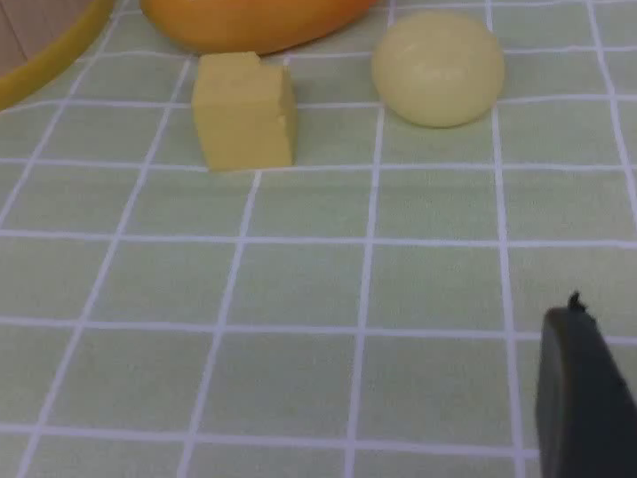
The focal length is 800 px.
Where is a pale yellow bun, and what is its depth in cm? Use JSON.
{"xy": [438, 68], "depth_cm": 32.1}
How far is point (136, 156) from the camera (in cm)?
34.5
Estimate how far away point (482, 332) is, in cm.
26.2
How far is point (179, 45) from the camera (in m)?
0.404
